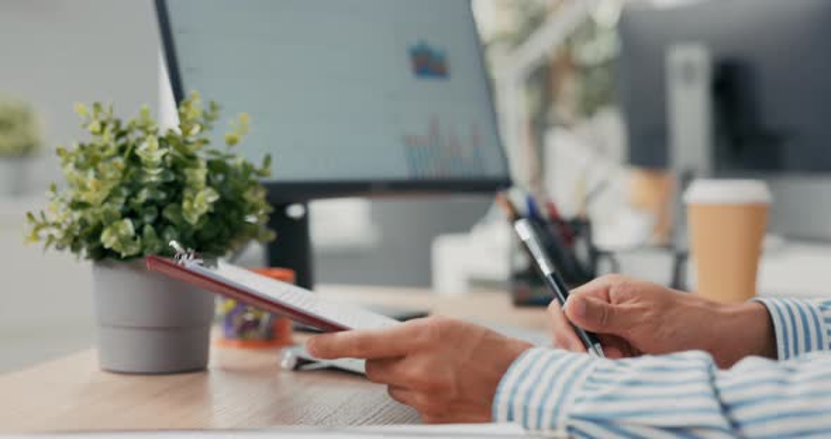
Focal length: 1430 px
(1) Tell me which of the shirt cuff at (541, 389) and the disposable coffee cup at (727, 235) is more distant from the lens.
Solution: disposable coffee cup
(2) Report the depth value at the pen holder at (564, 258). Answer in metres. Digits only.
Solution: 1.78
(3) Distance of the clipboard at (266, 293) from the lens in metres? Digits only.
Solution: 1.14
(4) Tell me the distance between the gray plant pot at (150, 320) and the clipboard at (266, 293). Answer in metres. Digits only.
Solution: 0.19
(5) How far back from the lens is pixel (258, 107) in metres? Digits only.
Solution: 1.50
